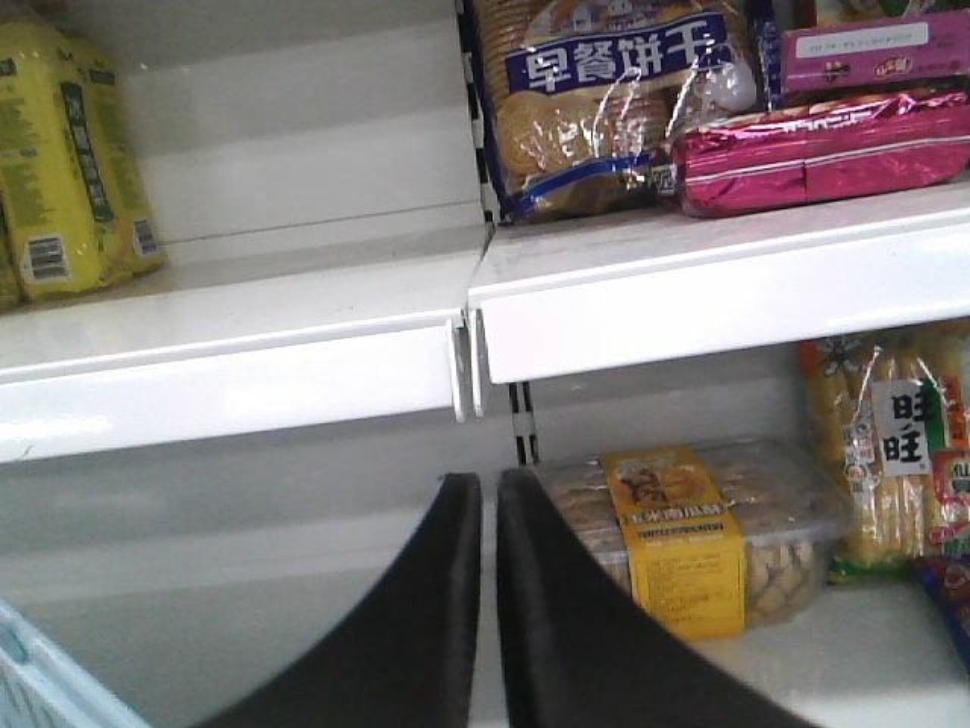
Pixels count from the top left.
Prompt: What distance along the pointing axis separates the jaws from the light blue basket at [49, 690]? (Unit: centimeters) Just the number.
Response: 12.2

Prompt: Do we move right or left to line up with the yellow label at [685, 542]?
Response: right

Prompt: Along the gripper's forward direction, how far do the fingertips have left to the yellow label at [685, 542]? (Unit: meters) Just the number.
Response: 0.297

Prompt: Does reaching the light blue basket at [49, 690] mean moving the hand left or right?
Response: left

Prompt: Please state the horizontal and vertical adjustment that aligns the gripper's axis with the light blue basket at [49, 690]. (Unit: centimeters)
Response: 16.6 to the left, 15.9 down

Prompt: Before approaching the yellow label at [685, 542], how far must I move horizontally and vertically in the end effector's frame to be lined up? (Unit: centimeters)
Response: 13.1 to the right, 22.1 down

